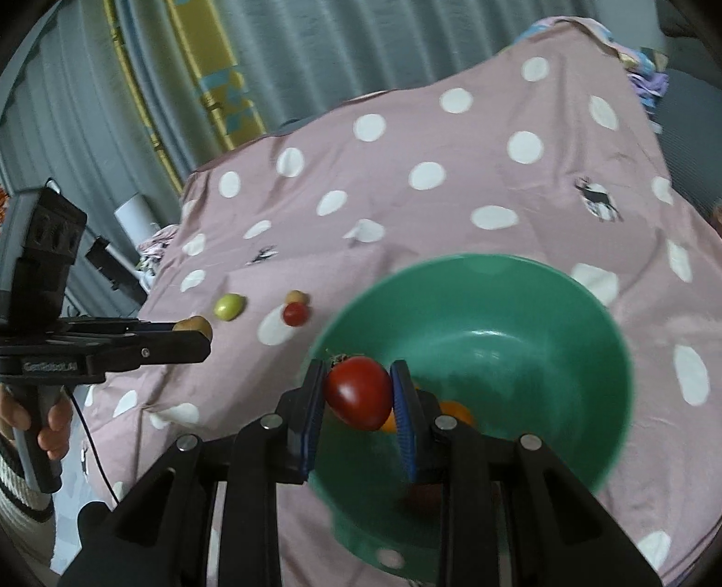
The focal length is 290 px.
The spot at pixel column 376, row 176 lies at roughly 21.6 in from the camera.
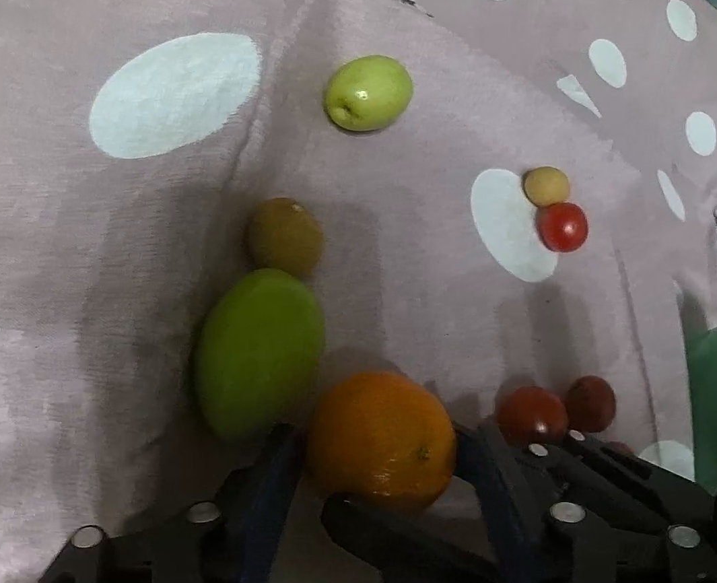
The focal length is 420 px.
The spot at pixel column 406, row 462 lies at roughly 3.9 in from the camera.
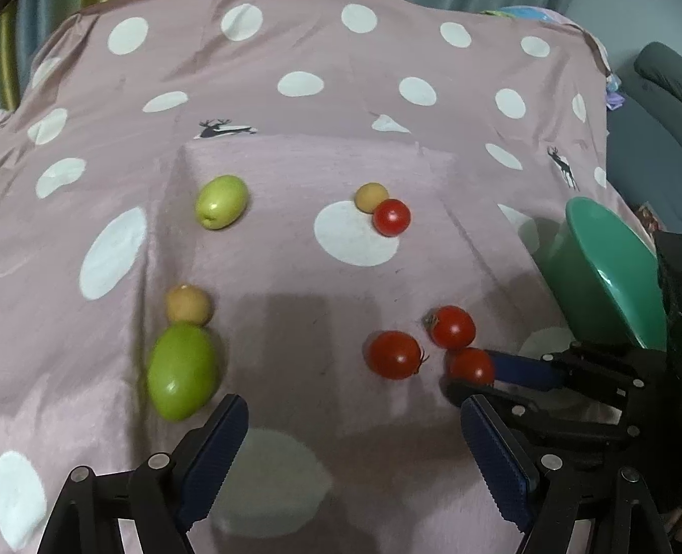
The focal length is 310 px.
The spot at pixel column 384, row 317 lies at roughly 7.8 in from the camera.
